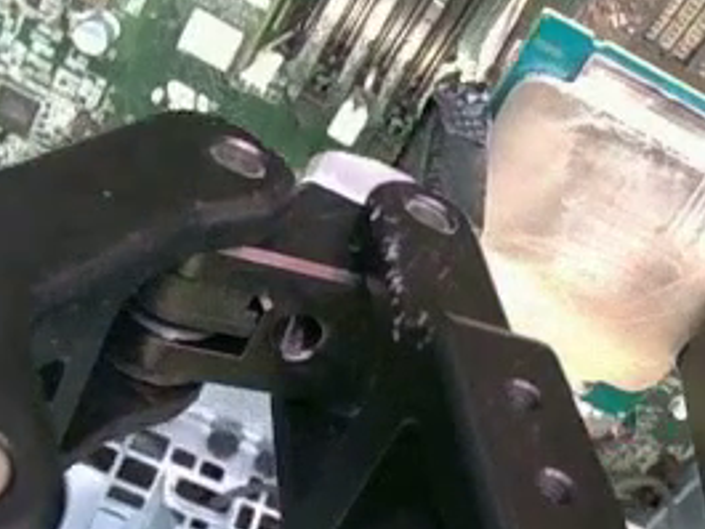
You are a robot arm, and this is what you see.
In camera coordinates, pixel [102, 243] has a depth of 0.09 m.
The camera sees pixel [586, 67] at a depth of 0.13 m.
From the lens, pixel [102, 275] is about 0.09 m away.
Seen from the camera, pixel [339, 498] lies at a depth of 0.10 m.
